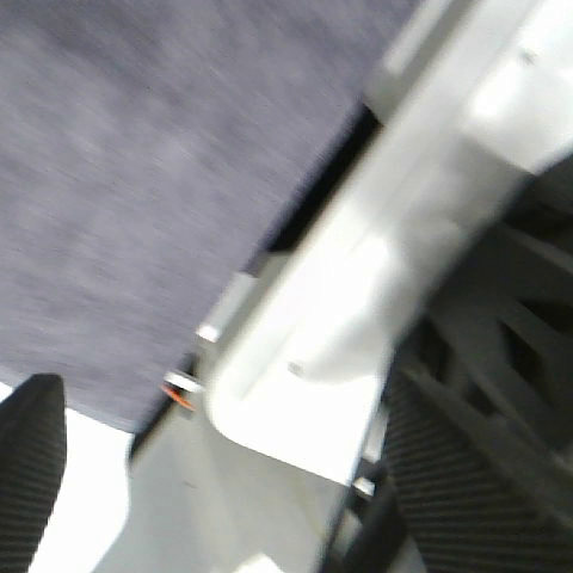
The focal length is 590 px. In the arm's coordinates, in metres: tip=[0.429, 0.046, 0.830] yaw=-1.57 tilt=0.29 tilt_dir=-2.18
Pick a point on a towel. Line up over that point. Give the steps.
Towel: pixel (85, 180)
Spot straight below the gripper: (156, 214)
Error right in the picture ~ -0.023 m
Error up in the picture ~ 0.014 m
Picture right, in the arm's axes = (cos(yaw), sin(yaw)) = (cos(-1.57), sin(-1.57)) = (0.001, -1.000)
Picture up, in the arm's axes = (-sin(yaw), cos(yaw)) = (1.000, 0.001)
Move = error right * picture right + error up * picture up = -0.023 * (0.001, -1.000) + 0.014 * (1.000, 0.001) = (0.014, 0.023) m
Goal = tip + move = (0.429, 0.046) + (0.014, 0.023) = (0.443, 0.069) m
Length of the move = sqrt(0.014**2 + 0.023**2) = 0.027 m
Lined up to begin with (within 0.02 m)? 0.027 >= 0.02, so no
